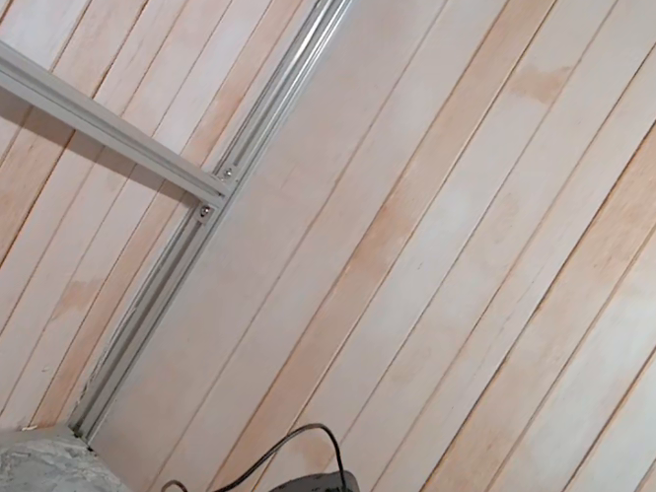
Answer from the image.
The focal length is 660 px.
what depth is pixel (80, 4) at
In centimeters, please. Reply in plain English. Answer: From where the picture was taken, pixel (80, 4) is about 62.0 centimeters away.
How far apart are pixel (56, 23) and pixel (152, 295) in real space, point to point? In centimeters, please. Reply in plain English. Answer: The segment joining pixel (56, 23) and pixel (152, 295) has a length of 41.5 centimeters.
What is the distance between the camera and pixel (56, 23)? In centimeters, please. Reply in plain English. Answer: Pixel (56, 23) appears at a camera distance of 60.8 centimeters.
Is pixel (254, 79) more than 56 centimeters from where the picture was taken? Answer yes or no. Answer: yes
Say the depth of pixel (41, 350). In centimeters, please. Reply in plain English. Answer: The range from the camera to pixel (41, 350) is 80.9 centimeters.
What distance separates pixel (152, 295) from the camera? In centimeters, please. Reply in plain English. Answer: In this image, the depth of pixel (152, 295) is roughly 93.3 centimeters.
